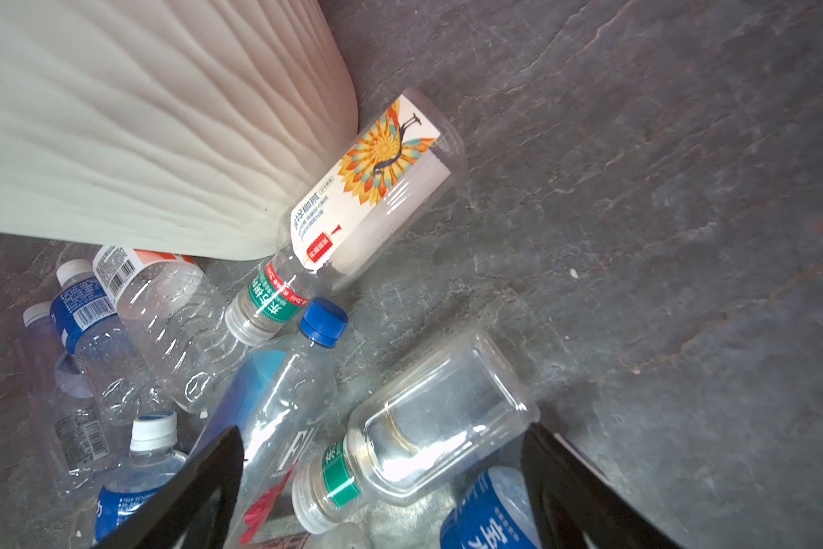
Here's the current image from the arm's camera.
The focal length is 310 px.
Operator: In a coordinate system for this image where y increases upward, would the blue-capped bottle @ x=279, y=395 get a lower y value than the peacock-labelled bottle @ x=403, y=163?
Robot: Yes.
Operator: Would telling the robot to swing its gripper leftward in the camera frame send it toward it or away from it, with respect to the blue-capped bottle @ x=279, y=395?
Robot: Toward it.
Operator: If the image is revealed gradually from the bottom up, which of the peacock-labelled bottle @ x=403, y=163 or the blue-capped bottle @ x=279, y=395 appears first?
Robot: The blue-capped bottle.
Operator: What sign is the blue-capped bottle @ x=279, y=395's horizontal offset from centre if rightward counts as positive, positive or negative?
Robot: Negative.
